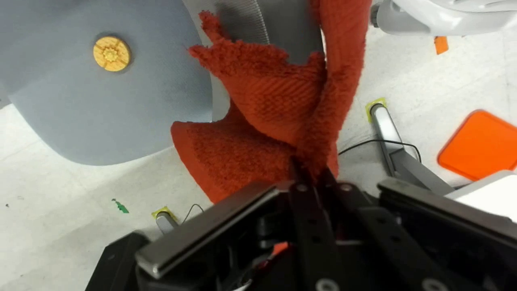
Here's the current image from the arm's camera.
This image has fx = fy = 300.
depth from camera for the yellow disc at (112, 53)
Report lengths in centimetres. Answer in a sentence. The yellow disc at (112, 53) lies at roughly 63.8 cm from the camera.
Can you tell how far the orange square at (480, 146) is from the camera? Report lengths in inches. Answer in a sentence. The orange square at (480, 146) has a depth from the camera of 51.8 in.
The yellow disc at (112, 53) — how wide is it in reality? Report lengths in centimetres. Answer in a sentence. The real-world width of the yellow disc at (112, 53) is close to 7.6 cm.
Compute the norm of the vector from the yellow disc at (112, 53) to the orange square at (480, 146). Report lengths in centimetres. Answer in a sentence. The Euclidean distance from the yellow disc at (112, 53) to the orange square at (480, 146) measures 148.3 cm.
